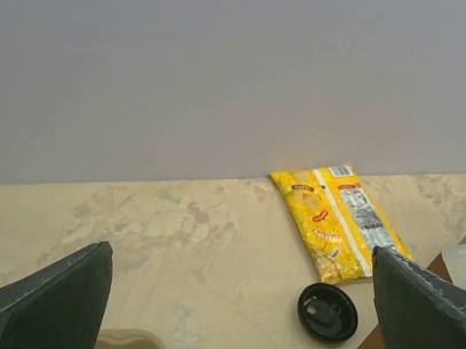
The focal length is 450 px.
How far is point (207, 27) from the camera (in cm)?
59.0
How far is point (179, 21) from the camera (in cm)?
57.4
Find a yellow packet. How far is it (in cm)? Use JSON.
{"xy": [339, 221], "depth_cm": 74.6}
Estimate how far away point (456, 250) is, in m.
0.425
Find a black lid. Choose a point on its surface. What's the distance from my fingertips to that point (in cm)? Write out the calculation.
Where the fingertips would meet: at (239, 252), depth ≈ 14.8 cm
Black lid: at (327, 311), depth ≈ 63.8 cm
Forward = object depth − fingertip depth = 63.8 − 14.8 = 49.0 cm
Right of the fingertips ≈ 9.8 cm
Down from the fingertips ≈ 16.6 cm
Total distance = √(forward² + right² + down²) = √(49.0² + 9.8² + 16.6²) = 52.7 cm
